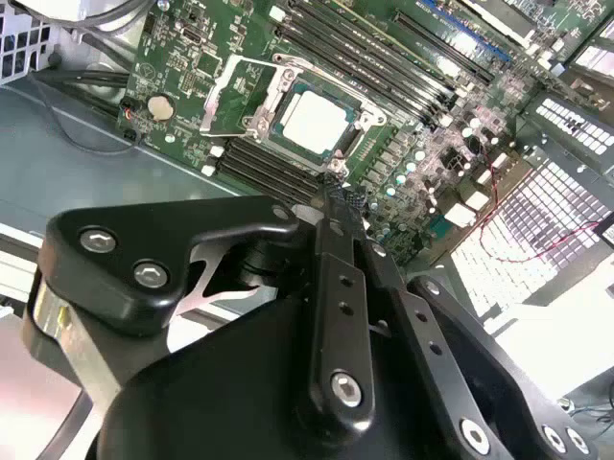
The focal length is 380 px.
Q: Judge whether the spot at <15, 217> lies more than 90 mm away from the camera. True or false?
A: True.
Q: What's the depth of the spot at <506, 404> in this frame? Answer in a sentence.
A: The depth at the spot at <506, 404> is 88 mm.
Q: Checking: how far is the spot at <155, 273> from my camera right now? Answer in a sentence.
A: Seen from the camera, the spot at <155, 273> lies at a depth of 72 mm.
Q: the depth at the spot at <86, 14>? Answer in a sentence.
A: The depth at the spot at <86, 14> is 194 mm.
Q: Can you see whether the spot at <591, 23> or the spot at <271, 278> is farther from the camera? Answer in a sentence.
A: Of the spot at <591, 23> and the spot at <271, 278>, the more distant from the viewpoint is the spot at <591, 23>.
Q: What's the camera depth reading for the spot at <206, 342>? Answer in a sentence.
A: The camera is separated from the spot at <206, 342> by 67 mm.
